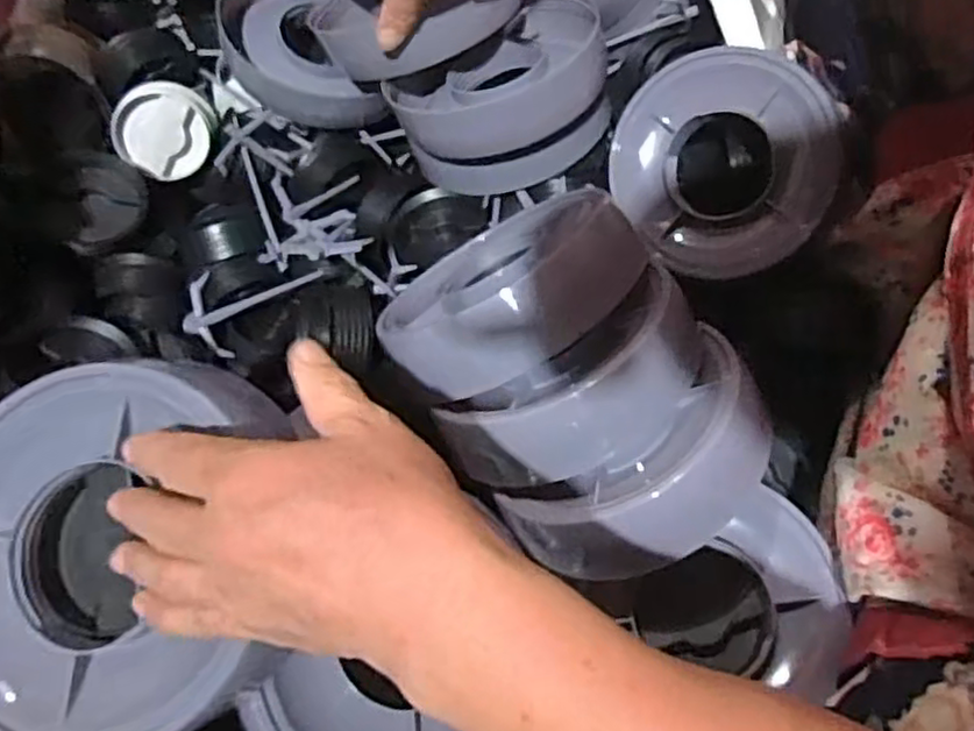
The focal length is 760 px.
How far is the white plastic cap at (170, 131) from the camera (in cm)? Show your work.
Edges: (109, 126), (217, 126)
Physical span ≈ 8.6 cm
Apparent span = 217 − 109 = 108 px
Depth = focal length × physical span ÷ apparent span = 760 × 8.6 ÷ 108 = 60.5 cm
